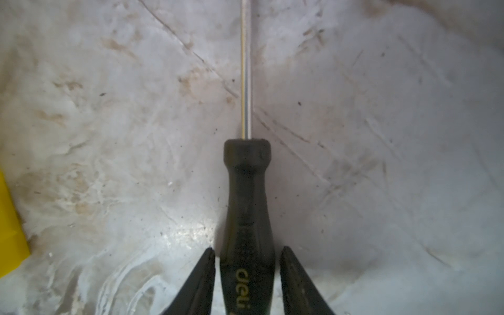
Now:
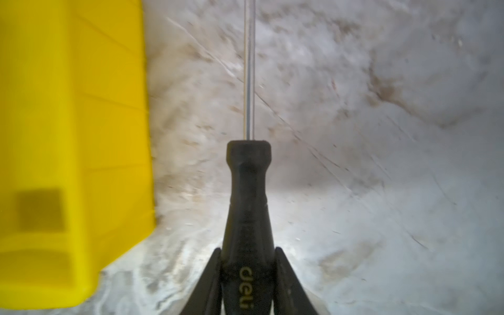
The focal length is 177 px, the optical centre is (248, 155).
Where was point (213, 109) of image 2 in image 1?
[76, 49]
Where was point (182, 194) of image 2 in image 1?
[58, 203]
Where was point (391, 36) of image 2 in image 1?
out of view
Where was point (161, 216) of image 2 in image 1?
[35, 238]
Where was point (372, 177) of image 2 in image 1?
[365, 156]
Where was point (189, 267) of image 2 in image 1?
[92, 304]
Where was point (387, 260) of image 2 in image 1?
[385, 286]
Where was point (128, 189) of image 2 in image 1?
out of view
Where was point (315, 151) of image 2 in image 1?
[265, 115]
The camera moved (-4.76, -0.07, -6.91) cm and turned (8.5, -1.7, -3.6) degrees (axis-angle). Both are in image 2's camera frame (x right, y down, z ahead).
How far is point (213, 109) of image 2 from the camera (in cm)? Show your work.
In image 1: (76, 49)
Lens distortion: small, but non-square pixels can throw off triangulation
Depth ≈ 16.6 cm
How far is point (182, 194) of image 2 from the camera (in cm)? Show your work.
In image 1: (58, 203)
Lens distortion: small
With the camera's turn undone = (58, 203) rotated by (-8.5, 1.7, 3.6) degrees = (57, 218)
Disparity in x = 57 − 182 = -125 px
Pixels from centre = 57 − 248 = -191 px
Depth = (focal length × move right − pixels from centre × move ahead) ÷ disparity = (177 × (-4.76) − (-191) × (-6.91)) ÷ (-125) = (-842.52 − 1319.81) ÷ (-125) = -2162.33 ÷ (-125) = 17.3 cm
